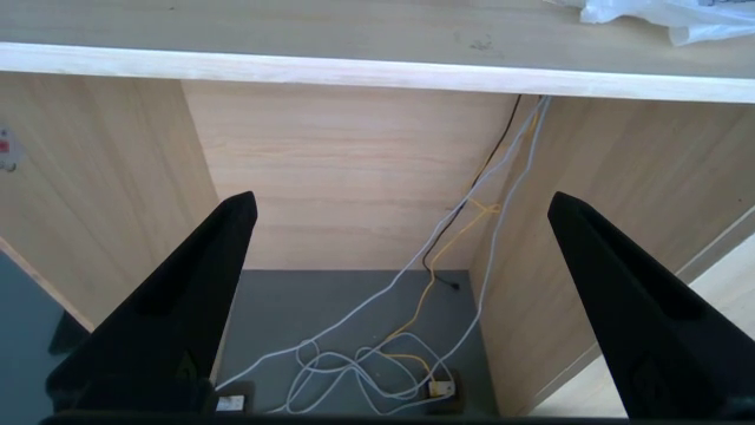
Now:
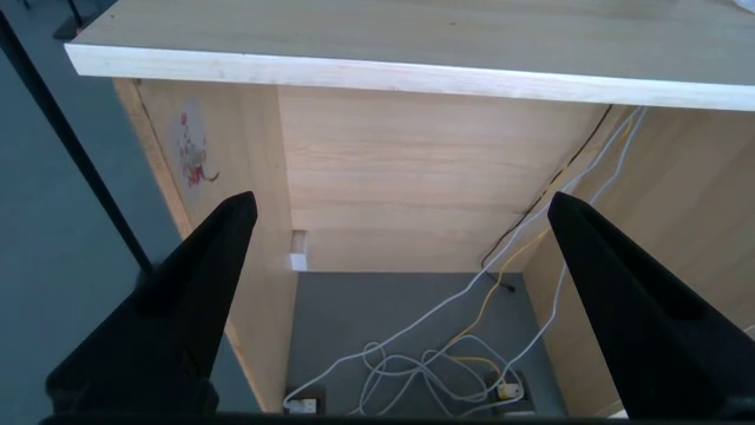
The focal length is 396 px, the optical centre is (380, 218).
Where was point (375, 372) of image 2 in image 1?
[306, 369]
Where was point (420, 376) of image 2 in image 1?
[351, 373]
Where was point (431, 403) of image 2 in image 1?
[359, 399]
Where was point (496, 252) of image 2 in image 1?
[435, 249]
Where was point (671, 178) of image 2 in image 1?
[569, 170]
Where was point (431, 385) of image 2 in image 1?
[361, 382]
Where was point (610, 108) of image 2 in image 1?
[519, 99]
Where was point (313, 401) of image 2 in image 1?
[241, 398]
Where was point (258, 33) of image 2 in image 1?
out of view
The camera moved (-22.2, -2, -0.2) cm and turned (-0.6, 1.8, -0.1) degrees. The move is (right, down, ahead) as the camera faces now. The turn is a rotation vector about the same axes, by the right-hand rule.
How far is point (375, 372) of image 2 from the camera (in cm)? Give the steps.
In image 1: (306, 369)
Lens distortion: small
Without the rotation = (306, 369) rotated by (0.6, -1.8, 0.1) degrees = (293, 365)
Parallax in x = 293 − 375 = -82 px
Pixels from centre = 293 − 380 = -87 px
Depth = (focal length × move right − pixels from centre × move ahead) / parallax = (396 × (-22.2) − (-87) × (-0.2)) / (-82) = (-8791.2 − 17.4) / (-82) = -8808.6 / (-82) = 107.4 cm
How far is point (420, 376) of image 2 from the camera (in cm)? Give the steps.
In image 1: (351, 373)
Lens distortion: small
Without the rotation = (351, 373) rotated by (0.6, -1.8, 0.1) degrees = (338, 369)
Parallax in x = 338 − 420 = -82 px
Pixels from centre = 338 − 380 = -42 px
Depth = (focal length × move right − pixels from centre × move ahead) / parallax = (396 × (-22.2) − (-42) × (-0.2)) / (-82) = (-8791.2 − 8.4) / (-82) = -8799.6 / (-82) = 107.3 cm
